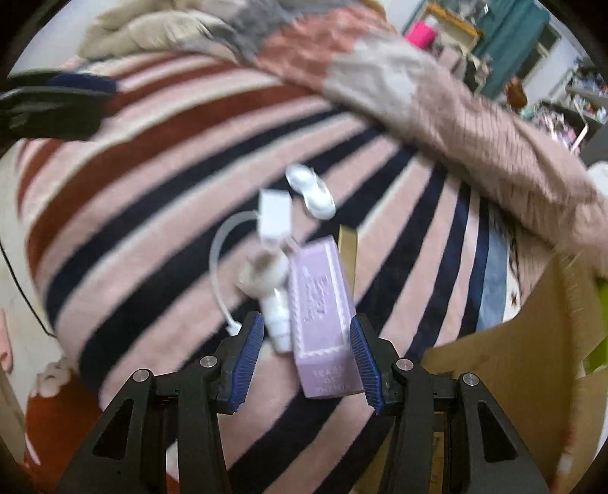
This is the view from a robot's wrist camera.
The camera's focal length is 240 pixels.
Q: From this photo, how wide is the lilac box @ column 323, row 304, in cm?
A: About 3.9 centimetres.
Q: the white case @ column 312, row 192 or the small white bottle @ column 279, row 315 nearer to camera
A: The small white bottle.
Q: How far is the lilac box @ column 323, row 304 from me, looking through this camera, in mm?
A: About 144 millimetres.
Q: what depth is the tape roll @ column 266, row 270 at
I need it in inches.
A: About 6.0 inches.
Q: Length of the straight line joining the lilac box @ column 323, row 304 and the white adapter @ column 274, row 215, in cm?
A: About 9.2 centimetres.
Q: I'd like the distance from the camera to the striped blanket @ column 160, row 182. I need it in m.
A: About 0.184 metres.
